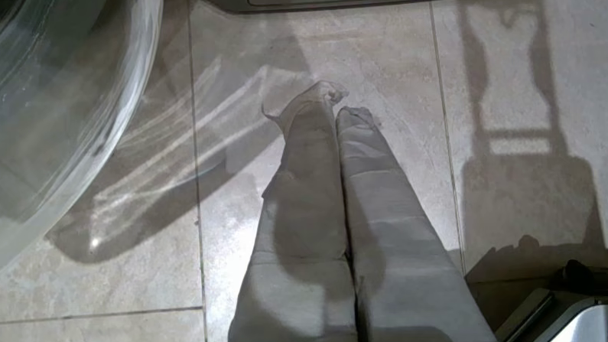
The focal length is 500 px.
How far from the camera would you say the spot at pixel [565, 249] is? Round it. Looks like 24 inches.
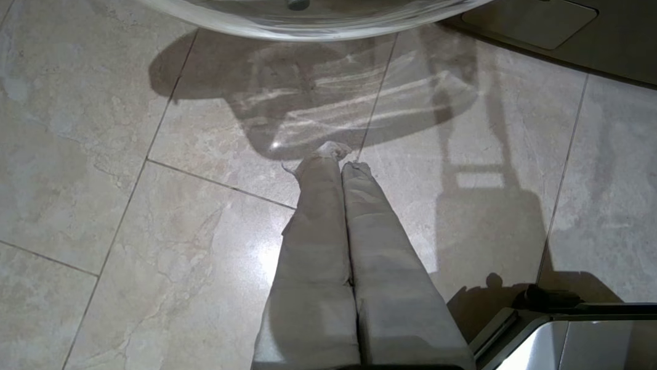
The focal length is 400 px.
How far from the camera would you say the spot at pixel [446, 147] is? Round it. Looks like 26 inches.
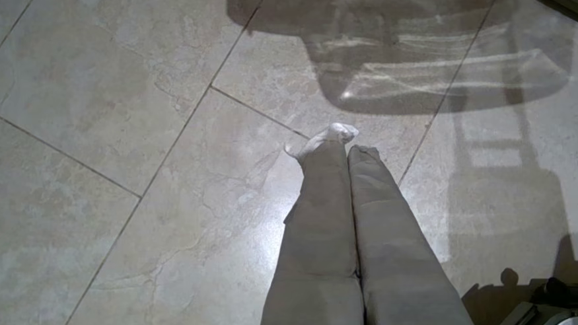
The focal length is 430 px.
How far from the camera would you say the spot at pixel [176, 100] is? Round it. Looks like 26 inches.
